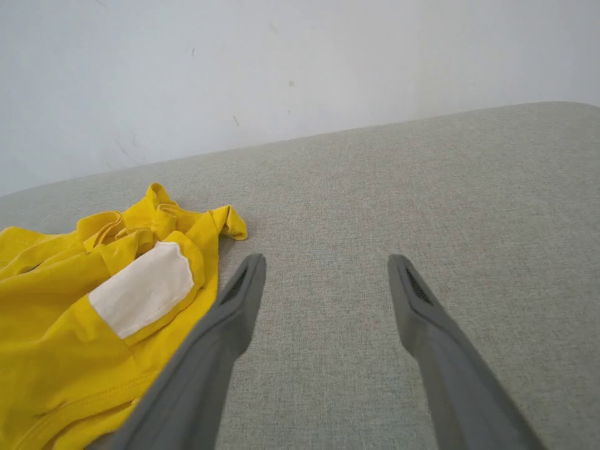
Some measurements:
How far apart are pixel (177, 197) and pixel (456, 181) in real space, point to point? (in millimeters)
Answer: 294 millimeters.
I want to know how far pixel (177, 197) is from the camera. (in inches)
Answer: 14 inches.
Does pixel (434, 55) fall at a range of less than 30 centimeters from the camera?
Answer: Nope.
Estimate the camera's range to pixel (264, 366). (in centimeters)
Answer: 19 centimeters.
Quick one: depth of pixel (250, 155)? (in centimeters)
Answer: 43 centimeters.
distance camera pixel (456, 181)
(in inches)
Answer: 11 inches.
